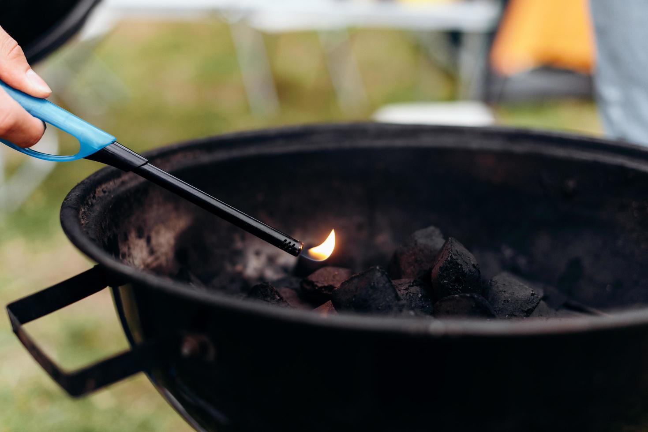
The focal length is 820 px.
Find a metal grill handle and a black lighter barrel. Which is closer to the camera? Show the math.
Metal grill handle: pixel (99, 368), depth ~ 46.7 cm
Black lighter barrel: pixel (219, 208), depth ~ 54.6 cm
Compare the depths: 46.7 < 54.6
Answer: metal grill handle
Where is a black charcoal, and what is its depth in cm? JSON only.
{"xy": [367, 292], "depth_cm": 55.4}
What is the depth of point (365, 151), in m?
0.733
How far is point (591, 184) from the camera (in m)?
0.680
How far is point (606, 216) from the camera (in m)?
0.678
